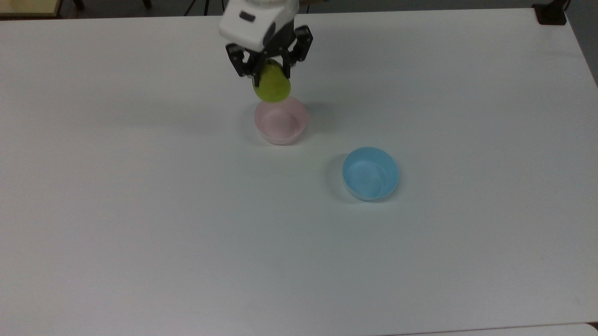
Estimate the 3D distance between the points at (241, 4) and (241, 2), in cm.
0.3
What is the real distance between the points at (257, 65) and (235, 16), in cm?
14.4
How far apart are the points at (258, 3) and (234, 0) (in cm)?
3.5
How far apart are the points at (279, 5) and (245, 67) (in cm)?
17.6
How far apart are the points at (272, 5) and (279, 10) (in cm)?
1.1
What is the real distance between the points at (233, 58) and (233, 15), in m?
0.115
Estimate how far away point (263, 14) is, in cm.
54.0
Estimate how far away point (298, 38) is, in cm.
67.8
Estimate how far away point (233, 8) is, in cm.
54.5
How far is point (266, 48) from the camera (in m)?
0.626
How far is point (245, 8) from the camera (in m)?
0.543
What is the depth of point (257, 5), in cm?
54.0
